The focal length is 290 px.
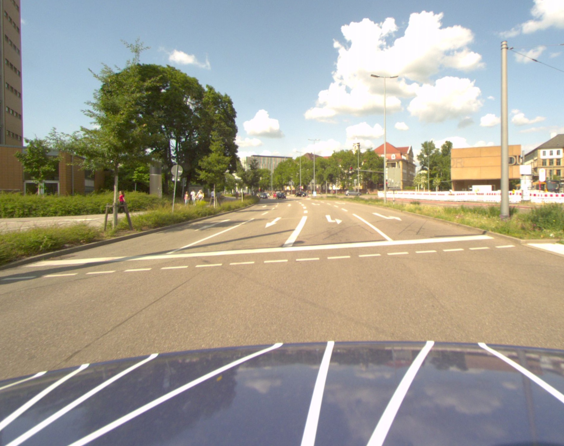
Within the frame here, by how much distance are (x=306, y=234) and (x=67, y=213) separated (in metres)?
17.7

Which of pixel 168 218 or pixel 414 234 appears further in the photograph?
pixel 168 218

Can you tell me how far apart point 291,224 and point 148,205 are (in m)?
15.0

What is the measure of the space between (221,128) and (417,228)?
35.9 meters

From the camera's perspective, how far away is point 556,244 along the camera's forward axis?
22.4 ft

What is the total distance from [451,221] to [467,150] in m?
35.6

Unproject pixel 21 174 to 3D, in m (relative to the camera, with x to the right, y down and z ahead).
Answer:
(-19.96, -4.03, 26.72)

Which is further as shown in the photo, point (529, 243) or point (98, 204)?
point (98, 204)

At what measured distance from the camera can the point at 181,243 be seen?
11127 millimetres

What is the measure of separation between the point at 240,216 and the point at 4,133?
1909 inches

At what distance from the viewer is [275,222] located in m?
16.1

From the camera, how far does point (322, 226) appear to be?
1348 centimetres

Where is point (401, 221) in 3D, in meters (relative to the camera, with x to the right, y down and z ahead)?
(5.78, -0.03, 13.40)

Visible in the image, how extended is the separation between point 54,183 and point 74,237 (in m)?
21.8

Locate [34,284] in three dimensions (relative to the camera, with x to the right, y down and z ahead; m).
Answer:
(-4.77, 1.16, 6.92)

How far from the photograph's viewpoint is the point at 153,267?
7.66m

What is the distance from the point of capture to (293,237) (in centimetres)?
1087

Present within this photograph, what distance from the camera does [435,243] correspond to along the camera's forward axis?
8069 mm

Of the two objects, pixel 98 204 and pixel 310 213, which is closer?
pixel 310 213

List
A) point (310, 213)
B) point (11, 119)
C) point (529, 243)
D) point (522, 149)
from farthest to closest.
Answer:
point (11, 119), point (522, 149), point (310, 213), point (529, 243)

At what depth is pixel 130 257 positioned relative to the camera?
29.4ft

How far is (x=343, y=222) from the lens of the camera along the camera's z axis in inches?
576

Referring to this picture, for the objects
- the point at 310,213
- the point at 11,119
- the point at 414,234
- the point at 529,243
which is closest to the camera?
the point at 529,243
